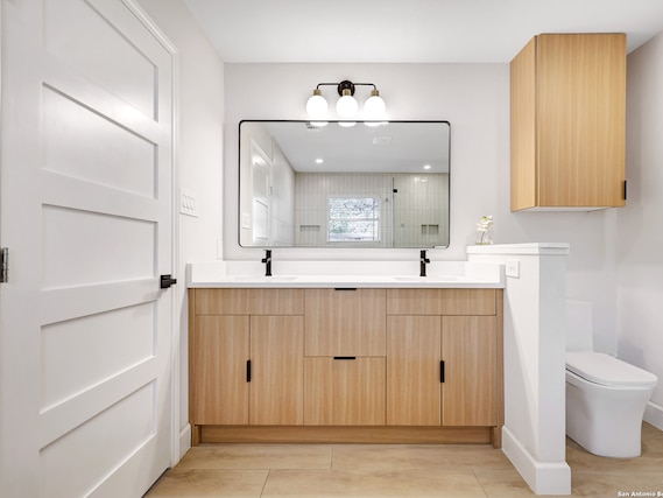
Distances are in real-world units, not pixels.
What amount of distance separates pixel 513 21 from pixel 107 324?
8.18ft

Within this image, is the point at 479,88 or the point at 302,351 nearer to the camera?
the point at 302,351

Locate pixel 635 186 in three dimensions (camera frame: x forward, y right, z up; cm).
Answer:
(242, 195, 40)

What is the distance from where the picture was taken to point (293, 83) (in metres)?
2.67

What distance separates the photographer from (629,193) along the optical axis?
2.47 m

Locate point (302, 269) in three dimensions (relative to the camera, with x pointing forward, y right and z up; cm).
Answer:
(267, -20, -14)

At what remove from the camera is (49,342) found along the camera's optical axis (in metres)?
1.16

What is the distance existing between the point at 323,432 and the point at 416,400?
0.53 metres

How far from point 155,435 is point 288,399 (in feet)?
2.10

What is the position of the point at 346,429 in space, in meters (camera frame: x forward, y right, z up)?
(2.11, 0.08, -0.98)

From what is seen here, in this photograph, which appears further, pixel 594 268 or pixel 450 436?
pixel 594 268

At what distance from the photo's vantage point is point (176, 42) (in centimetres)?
196

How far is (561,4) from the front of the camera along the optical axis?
78.5 inches

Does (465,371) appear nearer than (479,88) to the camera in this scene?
Yes

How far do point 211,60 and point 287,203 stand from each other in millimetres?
991

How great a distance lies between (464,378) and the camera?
205 cm

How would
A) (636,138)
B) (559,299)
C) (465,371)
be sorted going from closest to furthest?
(559,299) < (465,371) < (636,138)

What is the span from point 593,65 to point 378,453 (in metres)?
2.53

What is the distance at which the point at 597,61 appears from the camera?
2.26m

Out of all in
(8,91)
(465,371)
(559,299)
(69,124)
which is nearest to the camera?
(8,91)

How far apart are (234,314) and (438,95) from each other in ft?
6.41

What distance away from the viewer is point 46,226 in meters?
1.14

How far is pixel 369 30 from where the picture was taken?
2.25m
